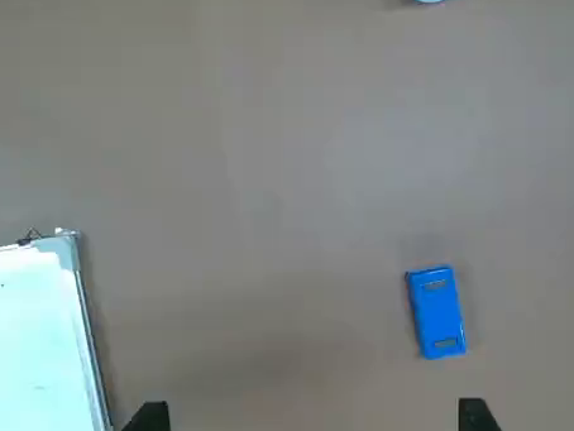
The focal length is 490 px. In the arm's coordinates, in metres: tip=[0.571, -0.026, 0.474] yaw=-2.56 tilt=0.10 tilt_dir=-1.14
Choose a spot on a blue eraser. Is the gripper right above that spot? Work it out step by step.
Blue eraser: pixel (433, 286)
Where the gripper would land: (335, 266)
Error right in the picture: about 0.117 m
Error up in the picture: about -0.022 m
Picture right, in the arm's axes = (cos(yaw), sin(yaw)) = (cos(-2.56), sin(-2.56)) = (-0.836, -0.549)
Picture up, in the arm's axes = (-sin(yaw), cos(yaw)) = (0.549, -0.836)
Move = error right * picture right + error up * picture up = 0.117 * (-0.836, -0.549) + (-0.022) * (0.549, -0.836) = (-0.110, -0.046) m
Goal = tip + move = (0.571, -0.026) + (-0.110, -0.046) = (0.461, -0.072) m
Distance to move = sqrt((-0.110)^2 + (-0.046)^2) = 0.119 m
Lined up (within 0.02 m)? 0.119 >= 0.02, so no
